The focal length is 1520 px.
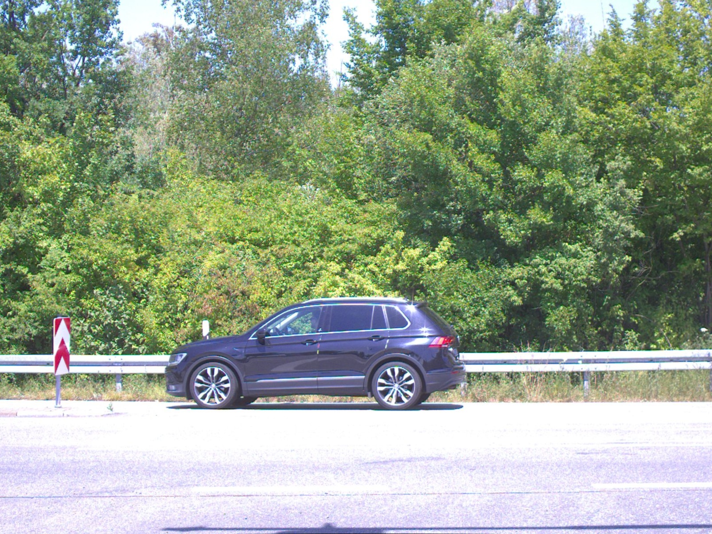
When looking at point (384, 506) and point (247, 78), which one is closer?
point (384, 506)

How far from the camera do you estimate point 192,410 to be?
2139 cm

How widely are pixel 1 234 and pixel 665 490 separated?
815 inches

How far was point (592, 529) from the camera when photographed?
912 centimetres

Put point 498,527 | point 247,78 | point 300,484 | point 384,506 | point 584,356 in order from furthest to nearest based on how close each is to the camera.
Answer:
1. point 247,78
2. point 584,356
3. point 300,484
4. point 384,506
5. point 498,527

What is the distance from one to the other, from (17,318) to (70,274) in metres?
1.50

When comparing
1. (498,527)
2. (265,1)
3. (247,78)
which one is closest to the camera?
(498,527)

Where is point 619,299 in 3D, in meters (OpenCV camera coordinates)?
(4.82, 0.59, 27.90)

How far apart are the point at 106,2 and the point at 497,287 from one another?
1155 centimetres

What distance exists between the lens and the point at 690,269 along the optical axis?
2952 cm

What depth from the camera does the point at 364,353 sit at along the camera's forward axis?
21.6 m

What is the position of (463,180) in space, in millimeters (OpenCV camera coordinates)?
(1928, -1532, 27268)

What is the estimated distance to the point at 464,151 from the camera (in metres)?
26.5

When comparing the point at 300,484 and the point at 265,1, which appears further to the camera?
the point at 265,1

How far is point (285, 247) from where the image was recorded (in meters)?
28.7

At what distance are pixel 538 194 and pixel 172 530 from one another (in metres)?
18.3

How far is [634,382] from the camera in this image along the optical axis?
80.2 ft

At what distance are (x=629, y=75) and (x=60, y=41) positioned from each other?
1524 centimetres

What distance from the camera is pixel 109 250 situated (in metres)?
28.3

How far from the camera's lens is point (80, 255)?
29376mm

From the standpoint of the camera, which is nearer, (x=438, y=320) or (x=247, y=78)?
(x=438, y=320)

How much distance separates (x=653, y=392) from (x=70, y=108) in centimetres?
1493

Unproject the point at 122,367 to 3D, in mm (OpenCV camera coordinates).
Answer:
(-4010, 1716, 26172)
